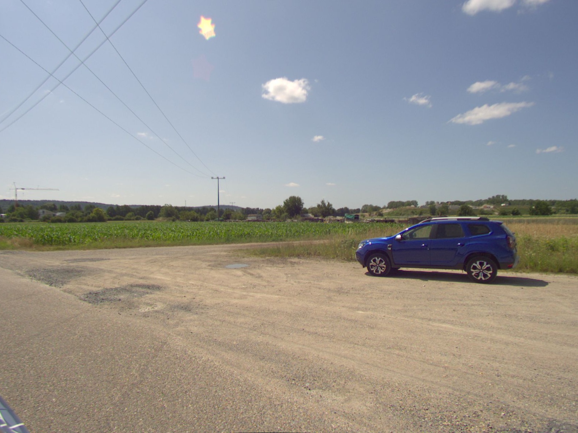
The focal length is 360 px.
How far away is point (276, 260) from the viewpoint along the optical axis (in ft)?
48.0

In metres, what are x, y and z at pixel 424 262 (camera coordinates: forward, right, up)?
(10.11, 3.73, -1.24)

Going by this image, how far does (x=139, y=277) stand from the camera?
33.9 ft

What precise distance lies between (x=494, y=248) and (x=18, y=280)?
12.8 metres

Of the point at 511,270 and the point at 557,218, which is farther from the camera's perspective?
the point at 557,218

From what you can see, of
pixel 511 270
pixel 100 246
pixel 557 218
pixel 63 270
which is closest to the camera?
pixel 511 270

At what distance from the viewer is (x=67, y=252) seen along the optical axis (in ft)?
60.7

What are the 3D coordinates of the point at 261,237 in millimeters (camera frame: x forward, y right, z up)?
(25588, -2016, -1484)

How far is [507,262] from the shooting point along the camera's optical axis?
9.13 meters

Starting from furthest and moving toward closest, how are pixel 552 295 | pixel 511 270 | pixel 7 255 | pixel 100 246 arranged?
pixel 100 246
pixel 7 255
pixel 511 270
pixel 552 295

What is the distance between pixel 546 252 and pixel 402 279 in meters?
5.54

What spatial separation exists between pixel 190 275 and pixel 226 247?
10718 mm

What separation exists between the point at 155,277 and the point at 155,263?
132 inches

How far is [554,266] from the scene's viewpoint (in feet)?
38.4

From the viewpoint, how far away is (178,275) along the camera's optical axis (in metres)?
11.0

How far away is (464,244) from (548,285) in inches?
77.8

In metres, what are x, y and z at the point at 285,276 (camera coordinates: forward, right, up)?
(10.87, -0.12, -1.75)

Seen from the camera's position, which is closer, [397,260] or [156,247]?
[397,260]

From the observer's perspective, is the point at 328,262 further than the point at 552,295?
Yes

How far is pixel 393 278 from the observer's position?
10836 mm

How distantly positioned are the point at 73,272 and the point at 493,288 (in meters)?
11.8

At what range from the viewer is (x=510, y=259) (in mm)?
9109

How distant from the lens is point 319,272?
11.7 meters
